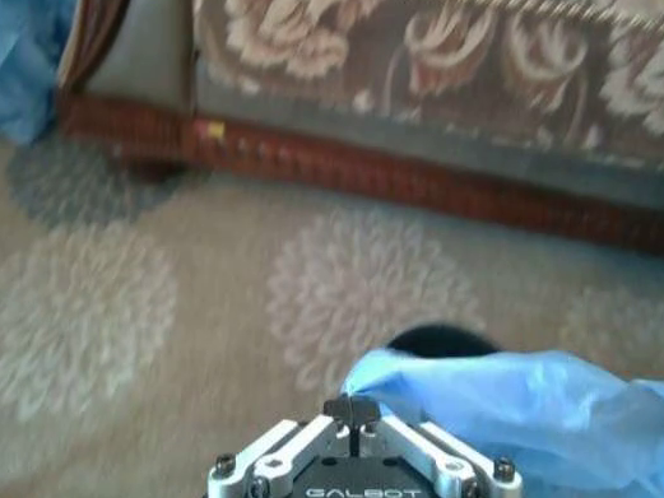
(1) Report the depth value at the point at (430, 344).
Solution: It's about 497 millimeters away.
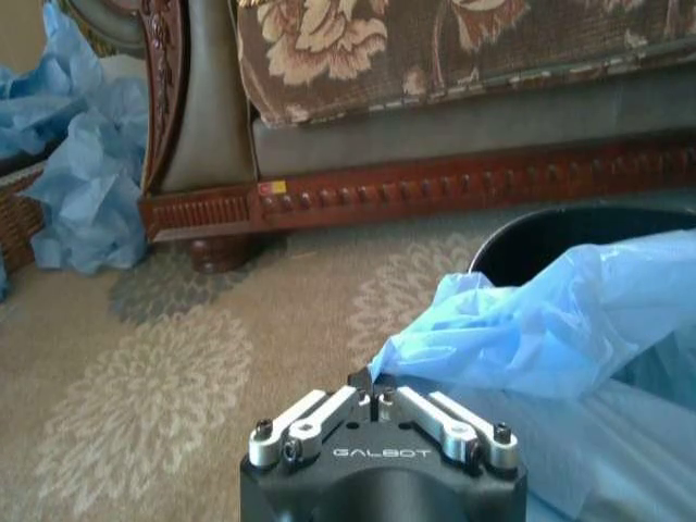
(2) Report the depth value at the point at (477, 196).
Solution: It's about 687 millimeters away.
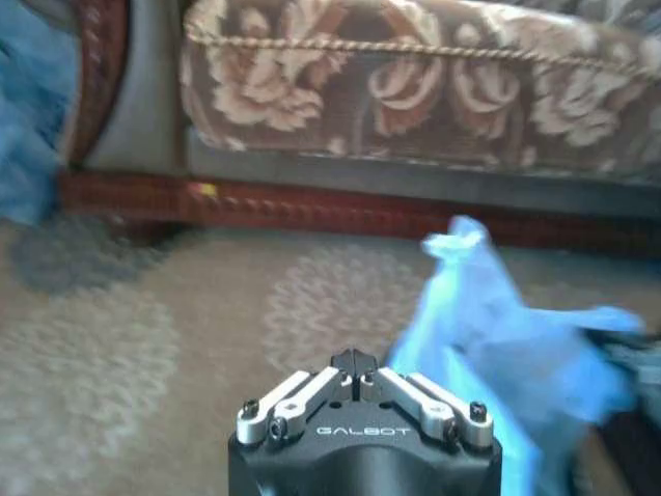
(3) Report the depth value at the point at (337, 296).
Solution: It's about 810 millimeters away.
